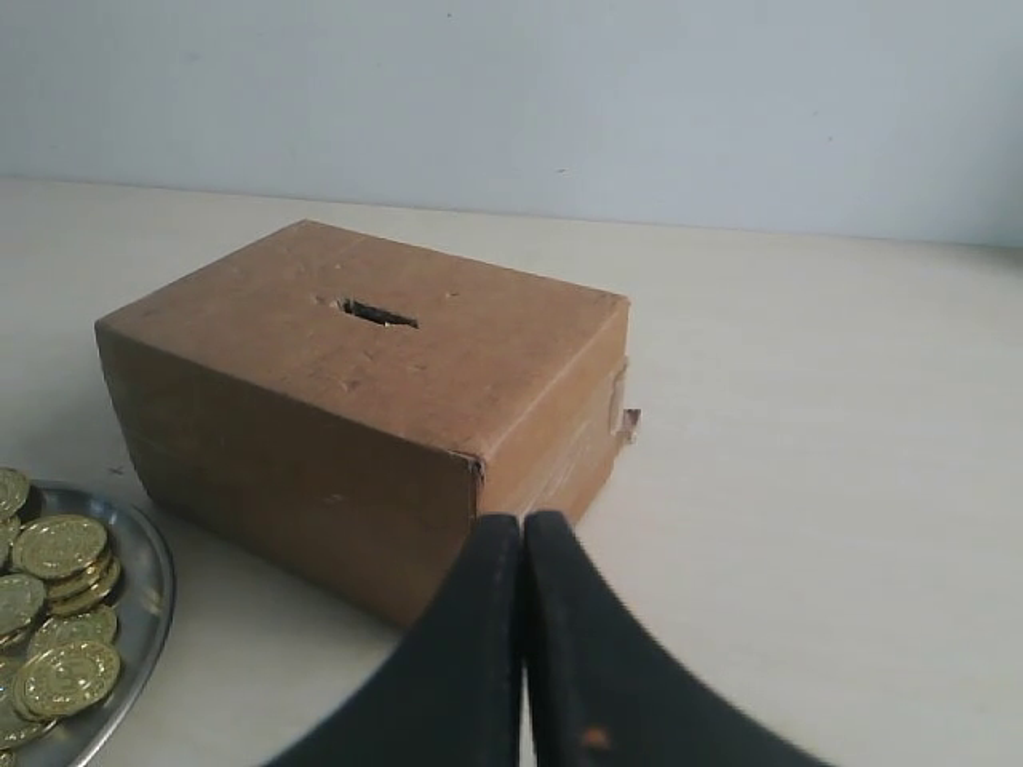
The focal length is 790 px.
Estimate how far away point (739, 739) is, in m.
0.063
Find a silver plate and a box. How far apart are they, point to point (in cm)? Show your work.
Silver plate: at (144, 603), depth ~ 33.4 cm
Box: at (336, 395), depth ~ 28.8 cm
Gap across the image ~ 12.7 cm
Depth gap = 33.4 - 28.8 = 4.6 cm
Total distance = sqrt(gap across the image**2 + depth gap**2) = sqrt(12.7**2 + 4.6**2) = 13.5 cm
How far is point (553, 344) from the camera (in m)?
0.314
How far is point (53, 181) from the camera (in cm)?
80.5
